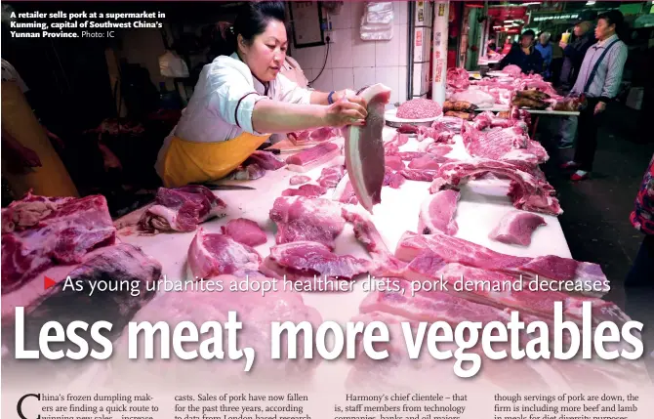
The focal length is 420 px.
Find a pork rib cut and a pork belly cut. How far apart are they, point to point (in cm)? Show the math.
Pork rib cut: at (503, 261), depth ~ 106.9 cm
Pork belly cut: at (517, 189), depth ~ 138.4 cm
Difference in the image plane ~ 26.8 cm
Depth difference = 138.4 - 106.9 = 31.5 cm
Straight-line distance = sqrt(difference in the image plane**2 + depth difference**2) = sqrt(26.8**2 + 31.5**2) = 41.4 cm
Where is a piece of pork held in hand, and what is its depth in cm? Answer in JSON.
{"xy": [368, 148], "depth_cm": 118.1}
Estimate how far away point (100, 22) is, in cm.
105.5
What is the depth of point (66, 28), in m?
1.042
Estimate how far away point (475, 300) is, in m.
0.986
